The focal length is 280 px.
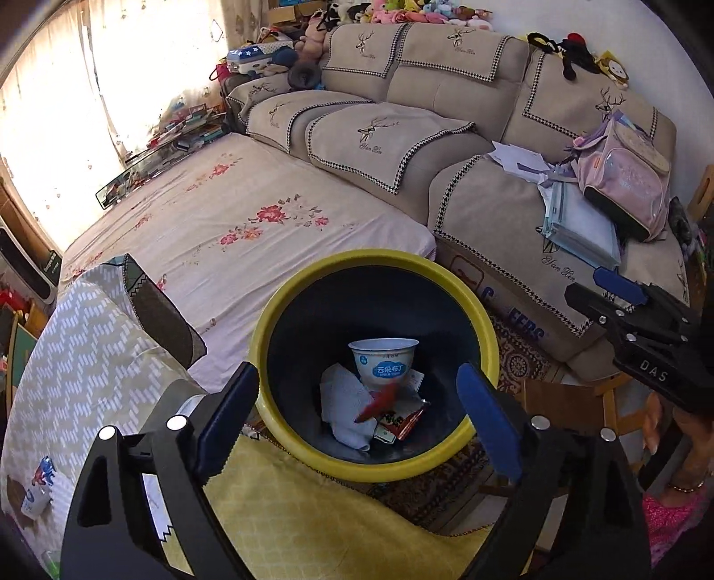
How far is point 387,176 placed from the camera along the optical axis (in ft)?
3.06

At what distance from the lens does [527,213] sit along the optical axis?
649mm

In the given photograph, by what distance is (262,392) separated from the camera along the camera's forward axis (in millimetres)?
219

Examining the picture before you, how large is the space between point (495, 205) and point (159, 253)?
137.0 centimetres

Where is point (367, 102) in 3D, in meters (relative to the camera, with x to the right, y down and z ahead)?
(0.071, -1.135, 1.344)

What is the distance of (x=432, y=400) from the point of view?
1.176ft

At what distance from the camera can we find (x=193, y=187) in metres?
1.36

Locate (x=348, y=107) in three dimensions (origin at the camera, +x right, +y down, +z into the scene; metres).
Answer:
(-0.033, -0.908, 1.120)

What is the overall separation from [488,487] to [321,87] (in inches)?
93.63

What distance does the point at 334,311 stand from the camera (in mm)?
329

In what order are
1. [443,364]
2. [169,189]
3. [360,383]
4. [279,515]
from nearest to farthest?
[279,515], [443,364], [360,383], [169,189]

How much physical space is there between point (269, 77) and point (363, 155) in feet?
4.13

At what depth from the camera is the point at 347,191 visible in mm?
1167

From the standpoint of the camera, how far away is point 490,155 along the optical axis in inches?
30.77

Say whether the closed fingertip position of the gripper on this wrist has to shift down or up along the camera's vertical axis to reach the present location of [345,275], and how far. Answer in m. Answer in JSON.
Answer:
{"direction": "up", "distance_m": 0.056}

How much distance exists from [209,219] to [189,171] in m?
0.75

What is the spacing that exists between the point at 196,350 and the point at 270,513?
46.0 centimetres

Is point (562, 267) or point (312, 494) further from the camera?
point (562, 267)

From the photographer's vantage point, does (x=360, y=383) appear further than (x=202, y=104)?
No

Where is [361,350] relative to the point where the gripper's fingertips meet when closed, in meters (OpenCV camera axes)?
(0.008, 0.037, 0.211)

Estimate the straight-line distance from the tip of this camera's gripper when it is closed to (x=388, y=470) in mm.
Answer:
116

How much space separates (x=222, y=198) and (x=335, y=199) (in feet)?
2.00

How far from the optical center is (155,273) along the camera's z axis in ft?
3.16

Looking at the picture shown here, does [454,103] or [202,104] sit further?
[202,104]

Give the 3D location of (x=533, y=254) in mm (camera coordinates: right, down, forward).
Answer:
(506, -111, 658)

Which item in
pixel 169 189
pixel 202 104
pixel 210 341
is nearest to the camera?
pixel 210 341

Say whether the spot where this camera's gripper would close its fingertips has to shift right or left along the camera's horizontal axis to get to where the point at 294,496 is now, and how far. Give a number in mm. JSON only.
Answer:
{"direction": "left", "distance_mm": 38}
